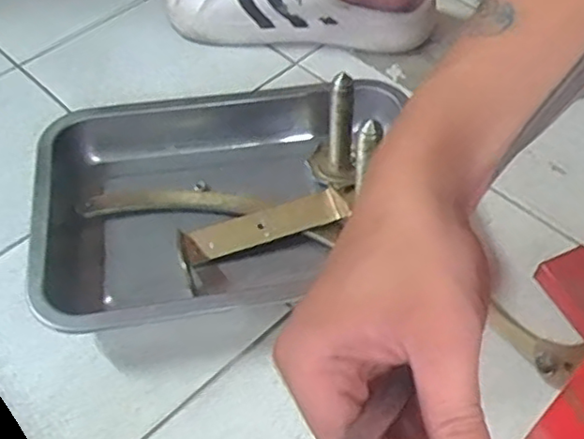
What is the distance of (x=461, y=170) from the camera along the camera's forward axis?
24.7 centimetres

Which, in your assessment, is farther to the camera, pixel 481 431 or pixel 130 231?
pixel 130 231

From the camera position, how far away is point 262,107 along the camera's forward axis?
0.572 meters

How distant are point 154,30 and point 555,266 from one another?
49.3 cm

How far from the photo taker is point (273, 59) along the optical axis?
2.210 ft

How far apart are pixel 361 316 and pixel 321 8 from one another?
0.474 meters

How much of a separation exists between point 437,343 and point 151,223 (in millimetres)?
355

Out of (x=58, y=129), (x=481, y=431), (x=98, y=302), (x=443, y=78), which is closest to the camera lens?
(x=481, y=431)

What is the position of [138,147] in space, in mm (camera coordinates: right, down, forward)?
(-136, -64, 568)

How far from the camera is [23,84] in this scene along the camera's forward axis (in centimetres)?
68.7

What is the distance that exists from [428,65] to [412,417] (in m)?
0.484

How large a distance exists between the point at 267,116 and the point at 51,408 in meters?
0.298

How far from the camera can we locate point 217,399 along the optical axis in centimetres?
44.4

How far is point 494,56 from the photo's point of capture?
9.76 inches

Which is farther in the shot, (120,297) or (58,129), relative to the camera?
(58,129)

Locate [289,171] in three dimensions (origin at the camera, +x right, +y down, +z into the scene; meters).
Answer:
(-0.003, -0.044, 0.577)

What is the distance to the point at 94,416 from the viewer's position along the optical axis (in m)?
0.441

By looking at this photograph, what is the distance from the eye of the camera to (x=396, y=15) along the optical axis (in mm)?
638

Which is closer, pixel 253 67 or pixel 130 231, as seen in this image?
pixel 130 231

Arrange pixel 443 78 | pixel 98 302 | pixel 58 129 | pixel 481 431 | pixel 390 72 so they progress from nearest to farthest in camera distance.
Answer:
pixel 481 431 < pixel 443 78 < pixel 98 302 < pixel 58 129 < pixel 390 72

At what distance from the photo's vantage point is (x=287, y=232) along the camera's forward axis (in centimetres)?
51.0

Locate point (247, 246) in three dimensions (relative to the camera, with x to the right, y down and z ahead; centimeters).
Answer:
(-3.5, 2.1, 51.0)

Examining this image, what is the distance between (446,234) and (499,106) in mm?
56
